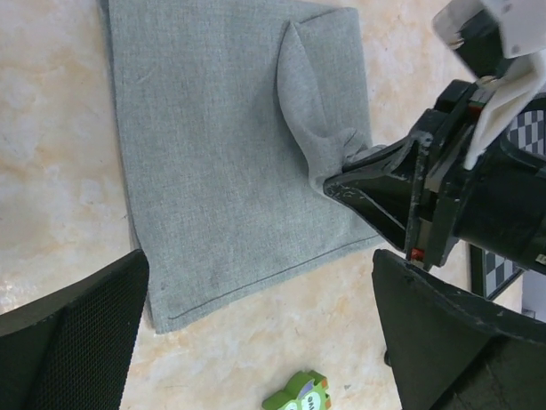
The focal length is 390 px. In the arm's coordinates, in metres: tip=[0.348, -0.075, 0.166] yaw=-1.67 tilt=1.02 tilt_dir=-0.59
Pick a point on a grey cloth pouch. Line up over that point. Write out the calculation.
Grey cloth pouch: at (242, 108)
Where the gripper would land: (130, 234)
Error right in the image ≈ 0.091 m
Error up in the image ≈ 0.101 m
Image right, in the arm's axes = (cos(yaw), sin(yaw)) = (cos(-1.67), sin(-1.67)) = (-0.099, -0.995)
Image up, in the arm's axes = (-sin(yaw), cos(yaw)) = (0.995, -0.099)
Move = error right × image right + error up × image up = 0.091 × (-0.099, -0.995) + 0.101 × (0.995, -0.099) = (0.091, -0.101) m
Goal = tip + move = (0.348, -0.075) + (0.091, -0.101) = (0.439, -0.176) m
Length of the move = √(0.091² + (-0.101)²) = 0.136 m
Already lined up (within 0.02 m)? 0.136 ≥ 0.02, so no
